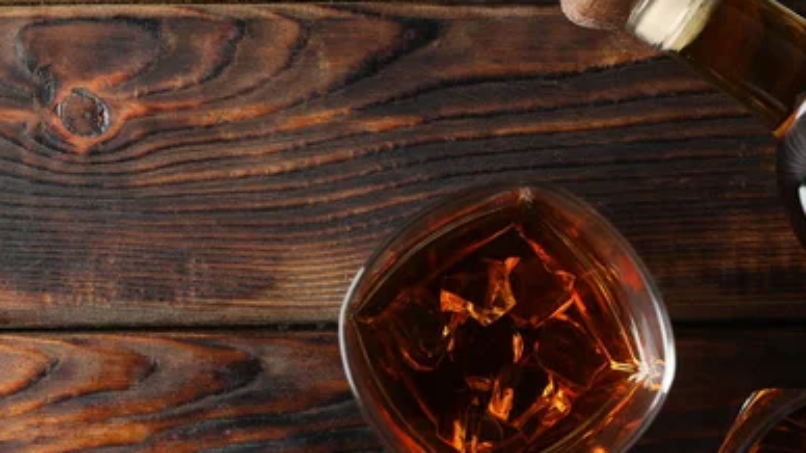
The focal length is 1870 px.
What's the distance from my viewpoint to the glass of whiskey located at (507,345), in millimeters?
480 mm
